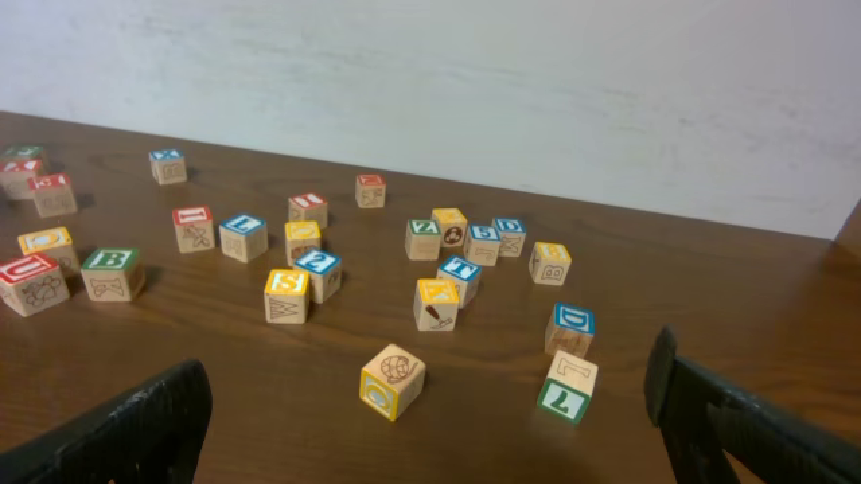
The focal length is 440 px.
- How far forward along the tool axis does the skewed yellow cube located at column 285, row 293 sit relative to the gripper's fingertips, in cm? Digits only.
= 20.4
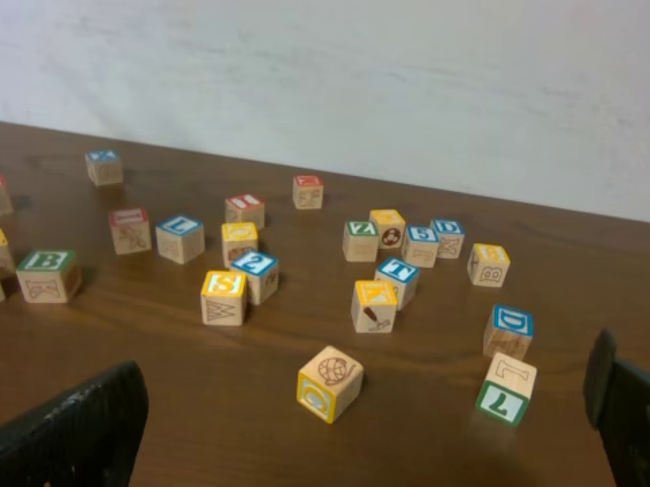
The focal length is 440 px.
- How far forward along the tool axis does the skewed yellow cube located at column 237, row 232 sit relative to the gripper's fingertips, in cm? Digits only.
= 29.0
